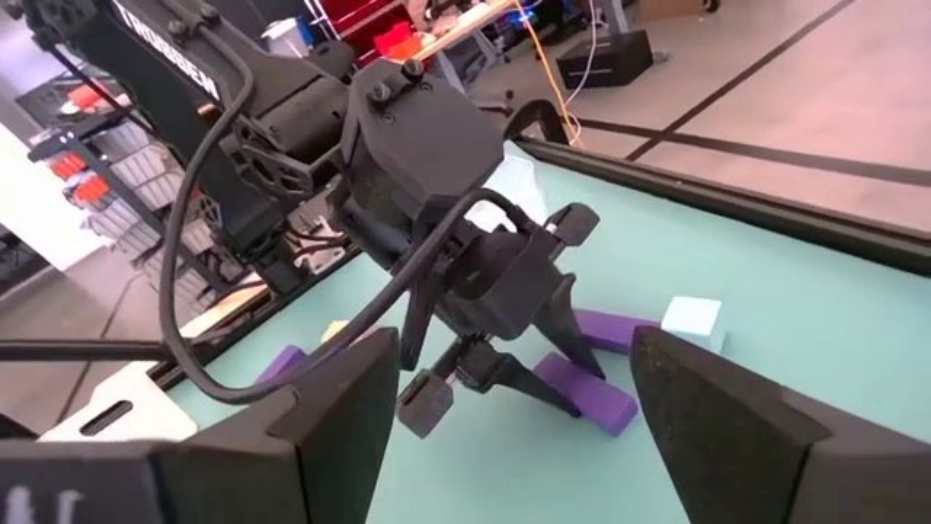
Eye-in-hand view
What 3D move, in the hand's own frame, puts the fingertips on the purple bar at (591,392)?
2.8 inches to the right, 5.2 inches down and 6.5 inches forward
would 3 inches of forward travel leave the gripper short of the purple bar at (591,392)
yes
